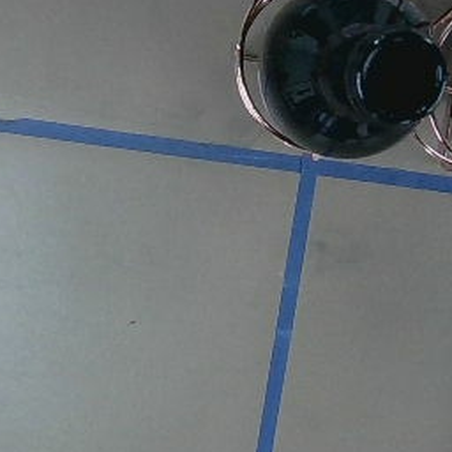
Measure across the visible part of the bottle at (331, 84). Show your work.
Real span ≈ 7.0 cm
Opposite edges: (283, 133), (411, 4)
Span in pixels = √((411 − 283)² + (133 − 4)²) = 182 px
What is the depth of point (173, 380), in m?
0.506
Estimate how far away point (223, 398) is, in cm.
50.8
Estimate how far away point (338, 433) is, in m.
0.511
